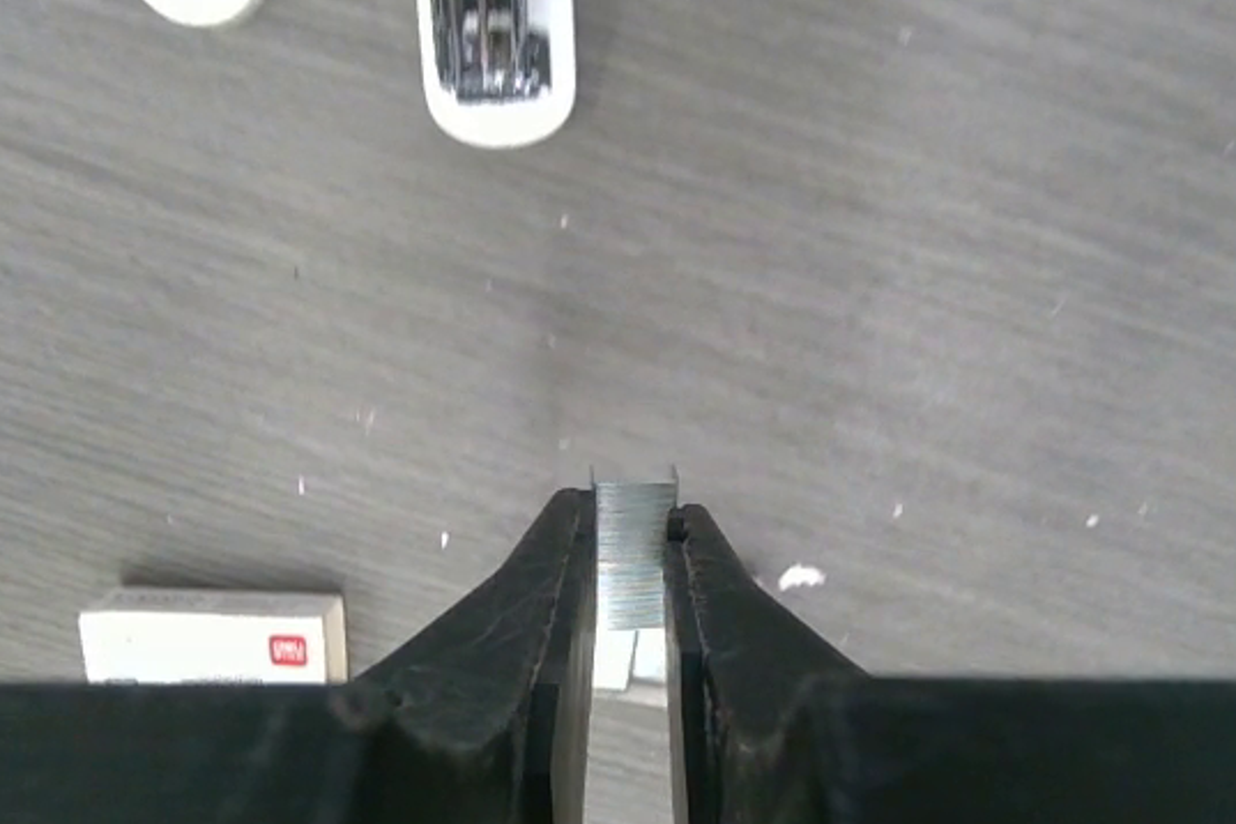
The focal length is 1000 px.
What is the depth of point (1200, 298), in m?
0.214
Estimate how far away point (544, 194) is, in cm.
20.9
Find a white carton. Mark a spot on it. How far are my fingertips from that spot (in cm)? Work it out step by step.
Where the fingertips would meet: at (629, 519), depth ≈ 14.9 cm
White carton: at (166, 634), depth ≈ 22.1 cm
Forward = object depth − fingertip depth = 22.1 − 14.9 = 7.2 cm
Right of the fingertips ≈ -10.5 cm
Down from the fingertips ≈ 3.4 cm
Total distance = √(forward² + right² + down²) = √(7.2² + (-10.5)² + 3.4²) = 13.2 cm
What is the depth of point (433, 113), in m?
0.205
